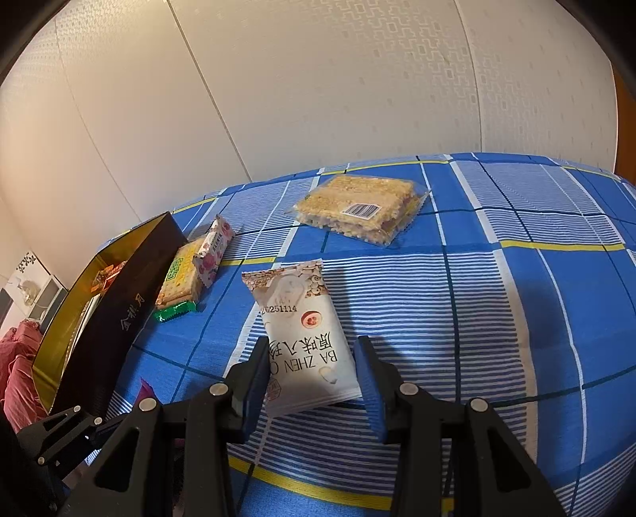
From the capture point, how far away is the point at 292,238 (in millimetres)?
222

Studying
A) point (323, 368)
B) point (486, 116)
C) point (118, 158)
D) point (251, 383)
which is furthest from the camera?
point (118, 158)

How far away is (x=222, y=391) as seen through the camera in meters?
0.074

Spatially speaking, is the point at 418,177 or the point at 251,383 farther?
the point at 418,177

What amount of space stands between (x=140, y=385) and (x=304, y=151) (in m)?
0.369

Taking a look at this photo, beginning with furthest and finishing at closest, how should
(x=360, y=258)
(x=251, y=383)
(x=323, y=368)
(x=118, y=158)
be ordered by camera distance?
(x=118, y=158)
(x=360, y=258)
(x=323, y=368)
(x=251, y=383)

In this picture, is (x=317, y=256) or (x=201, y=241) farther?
(x=201, y=241)

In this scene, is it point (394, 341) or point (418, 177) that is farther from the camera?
point (418, 177)

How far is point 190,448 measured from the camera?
48 mm

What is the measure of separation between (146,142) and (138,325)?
1.324 ft

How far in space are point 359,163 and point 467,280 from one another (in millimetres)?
227

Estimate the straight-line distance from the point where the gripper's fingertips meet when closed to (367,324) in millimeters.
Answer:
32

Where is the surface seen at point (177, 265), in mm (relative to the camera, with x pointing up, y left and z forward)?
(12, 139, 226)

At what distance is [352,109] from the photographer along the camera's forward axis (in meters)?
0.280

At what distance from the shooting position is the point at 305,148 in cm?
34.1

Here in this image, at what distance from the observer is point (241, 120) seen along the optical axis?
12.63 inches

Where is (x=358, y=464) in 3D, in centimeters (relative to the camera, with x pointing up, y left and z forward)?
(-8.3, -2.0, 8.4)

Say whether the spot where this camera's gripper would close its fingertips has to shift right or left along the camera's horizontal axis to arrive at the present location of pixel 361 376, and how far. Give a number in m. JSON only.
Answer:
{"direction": "right", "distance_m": 0.020}

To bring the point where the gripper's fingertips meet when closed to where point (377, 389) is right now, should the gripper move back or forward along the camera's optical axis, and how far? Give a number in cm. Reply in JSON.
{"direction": "back", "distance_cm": 5.2}

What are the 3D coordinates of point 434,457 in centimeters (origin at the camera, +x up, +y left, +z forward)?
(-4.8, -3.2, 4.6)

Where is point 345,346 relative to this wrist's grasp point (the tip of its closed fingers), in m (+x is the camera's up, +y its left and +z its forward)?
(0.002, -0.015, -0.011)

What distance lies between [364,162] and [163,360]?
0.319 m

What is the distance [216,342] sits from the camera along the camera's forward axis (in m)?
0.162

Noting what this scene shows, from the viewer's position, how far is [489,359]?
94mm

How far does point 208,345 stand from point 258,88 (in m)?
0.349

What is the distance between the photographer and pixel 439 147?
286 mm

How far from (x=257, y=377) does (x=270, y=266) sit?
127mm
